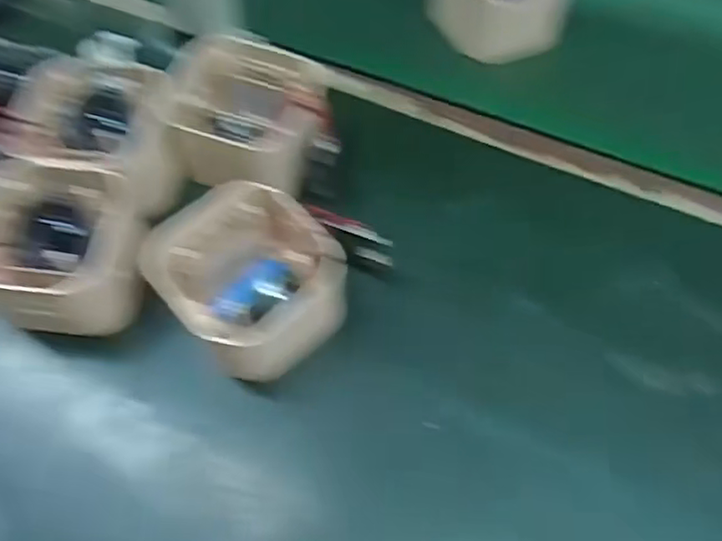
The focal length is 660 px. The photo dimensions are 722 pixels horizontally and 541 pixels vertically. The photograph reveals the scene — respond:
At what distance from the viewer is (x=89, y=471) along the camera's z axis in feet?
1.25

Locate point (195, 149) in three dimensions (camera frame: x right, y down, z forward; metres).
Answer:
(-0.118, -0.086, 0.469)

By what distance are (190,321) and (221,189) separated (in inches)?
3.38

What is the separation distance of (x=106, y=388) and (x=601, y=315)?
30.6cm

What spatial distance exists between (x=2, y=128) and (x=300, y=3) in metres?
0.35

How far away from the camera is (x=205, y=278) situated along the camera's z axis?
400mm

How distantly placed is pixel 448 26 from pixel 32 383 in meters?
0.41

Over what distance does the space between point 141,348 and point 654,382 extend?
31.4cm

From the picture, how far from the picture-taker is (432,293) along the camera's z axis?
430mm

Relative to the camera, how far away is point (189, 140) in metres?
0.47

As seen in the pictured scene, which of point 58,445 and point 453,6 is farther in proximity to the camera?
point 453,6

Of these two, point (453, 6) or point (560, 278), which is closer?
point (560, 278)

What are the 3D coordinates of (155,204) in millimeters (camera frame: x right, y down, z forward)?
(-135, -43, 434)

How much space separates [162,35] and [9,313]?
0.837 feet

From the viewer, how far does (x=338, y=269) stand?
0.38 m

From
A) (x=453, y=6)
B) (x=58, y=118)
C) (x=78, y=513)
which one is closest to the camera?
(x=78, y=513)

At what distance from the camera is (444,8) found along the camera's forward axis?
21.08 inches

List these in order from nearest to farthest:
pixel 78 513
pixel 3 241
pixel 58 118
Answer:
1. pixel 78 513
2. pixel 3 241
3. pixel 58 118

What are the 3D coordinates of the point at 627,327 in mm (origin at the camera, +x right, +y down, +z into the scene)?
(162, 35, 399)

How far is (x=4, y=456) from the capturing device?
1.251 feet

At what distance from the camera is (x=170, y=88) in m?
0.44

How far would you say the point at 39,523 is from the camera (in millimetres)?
360

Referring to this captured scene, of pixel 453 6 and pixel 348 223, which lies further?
pixel 453 6
